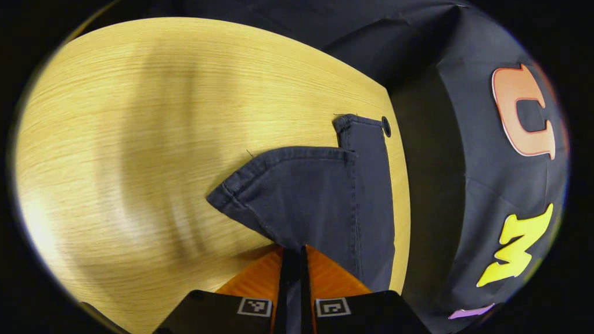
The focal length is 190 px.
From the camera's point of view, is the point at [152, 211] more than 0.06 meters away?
Yes.

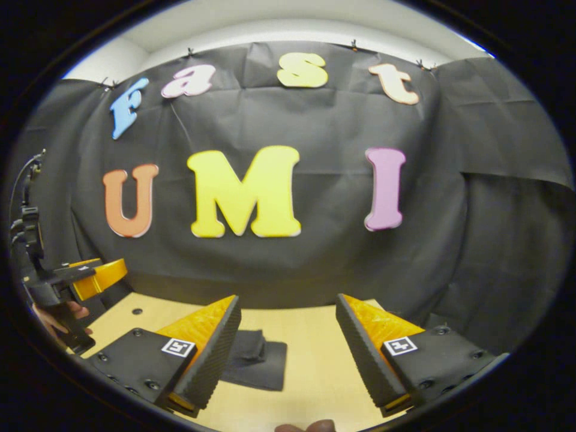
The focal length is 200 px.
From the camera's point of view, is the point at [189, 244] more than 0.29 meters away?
Yes.

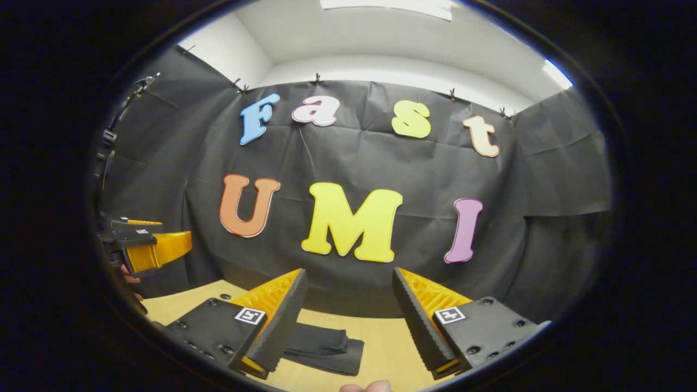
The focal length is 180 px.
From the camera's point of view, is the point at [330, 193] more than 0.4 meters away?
Yes.

